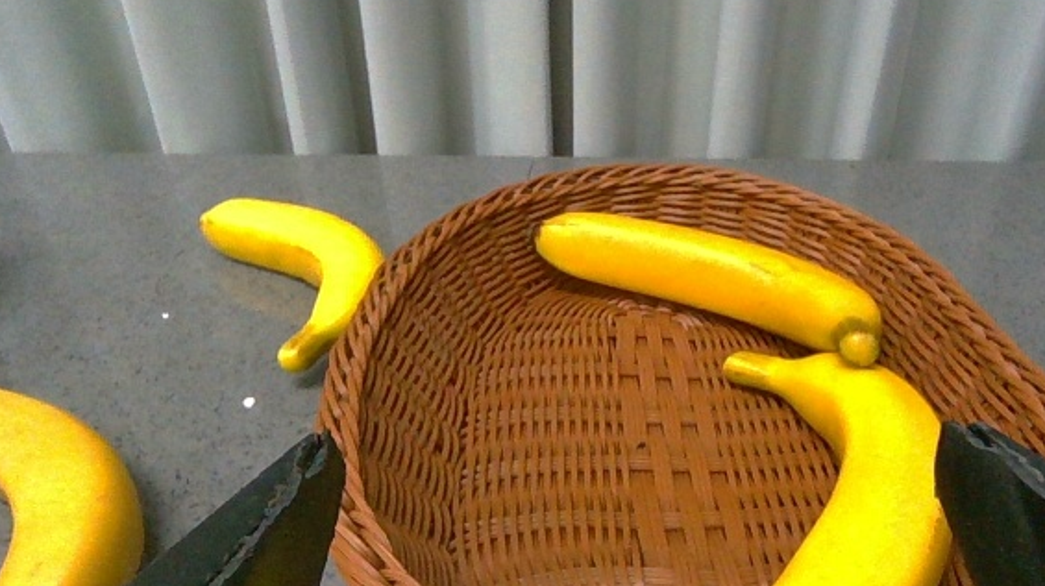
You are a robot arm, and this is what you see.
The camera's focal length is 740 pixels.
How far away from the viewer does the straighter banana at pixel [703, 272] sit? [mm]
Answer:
Approx. 377 millimeters.
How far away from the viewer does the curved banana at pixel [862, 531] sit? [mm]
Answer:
Approx. 228 millimeters.
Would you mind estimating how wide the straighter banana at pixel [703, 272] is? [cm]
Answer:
Approx. 4.0 centimeters.
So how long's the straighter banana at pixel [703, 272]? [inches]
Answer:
Approx. 7.0 inches.
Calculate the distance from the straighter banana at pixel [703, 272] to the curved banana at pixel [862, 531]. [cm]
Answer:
Approx. 17.1 centimeters.
